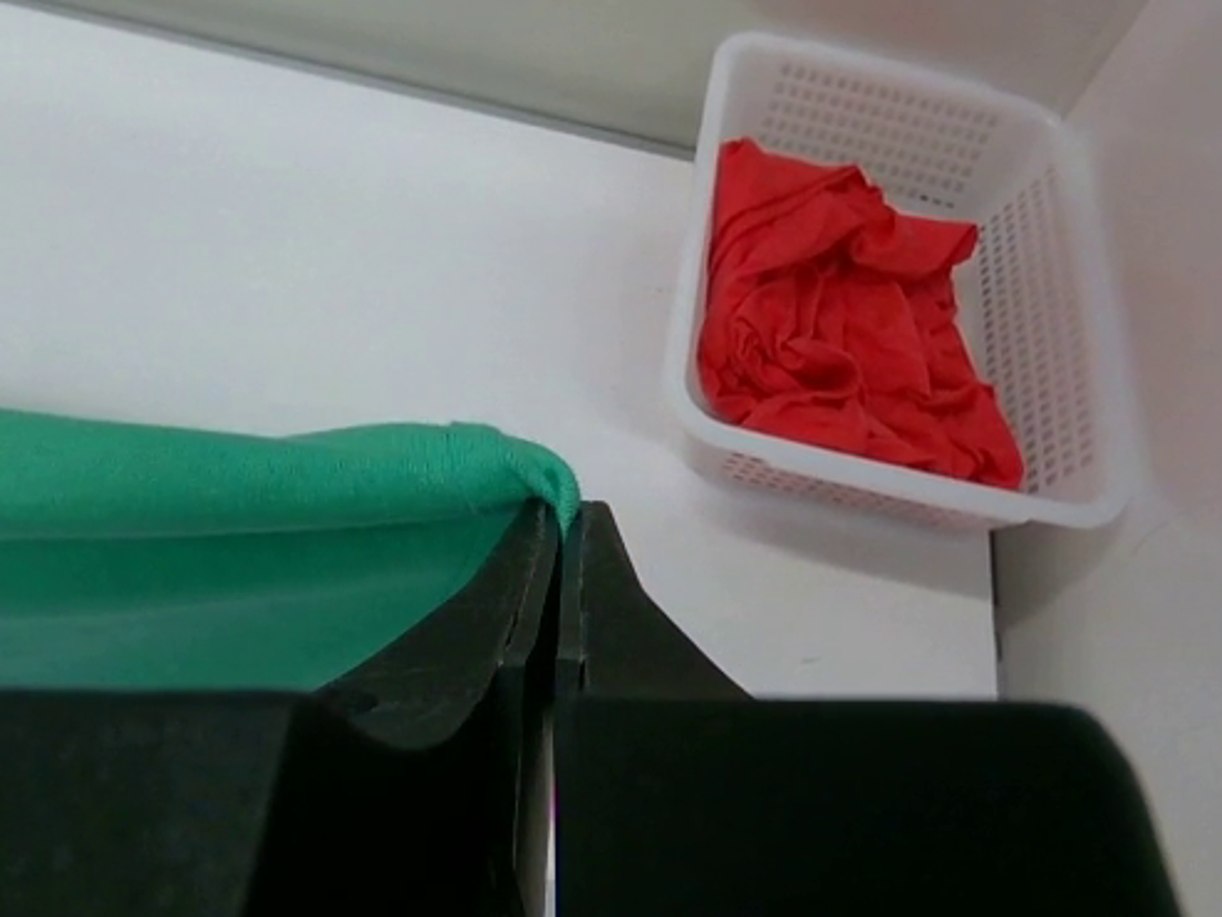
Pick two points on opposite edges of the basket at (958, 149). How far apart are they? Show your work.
Physical size ≈ 26.7 cm
Edges: (685, 252), (1116, 324)
Apparent size = √((1116 − 685)² + (324 − 252)²) = 437 px
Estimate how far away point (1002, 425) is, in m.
0.601
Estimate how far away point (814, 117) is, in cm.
72.0
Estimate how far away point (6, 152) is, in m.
0.659
